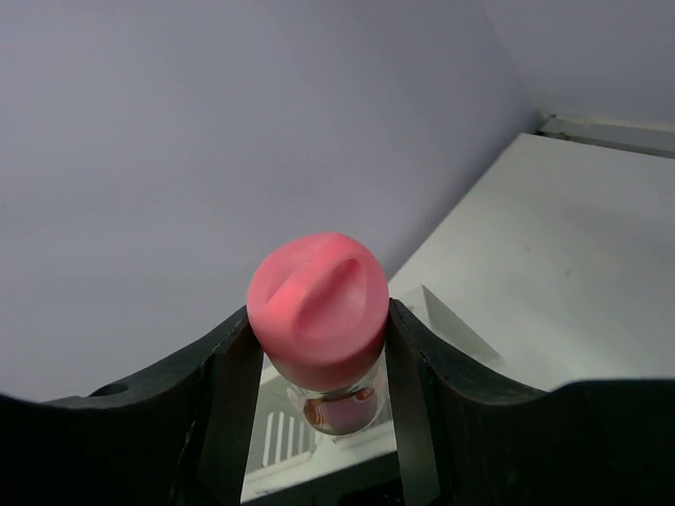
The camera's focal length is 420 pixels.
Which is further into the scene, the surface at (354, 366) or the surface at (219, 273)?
surface at (219, 273)
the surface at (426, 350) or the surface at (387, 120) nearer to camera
surface at (426, 350)
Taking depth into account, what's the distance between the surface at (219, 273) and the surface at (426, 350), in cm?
40.6
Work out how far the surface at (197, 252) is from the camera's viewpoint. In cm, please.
45.2
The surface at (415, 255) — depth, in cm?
52.3
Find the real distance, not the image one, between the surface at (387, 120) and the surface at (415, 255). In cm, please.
16.6
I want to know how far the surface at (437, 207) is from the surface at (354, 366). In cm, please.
44.9
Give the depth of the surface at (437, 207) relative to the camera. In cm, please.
54.0
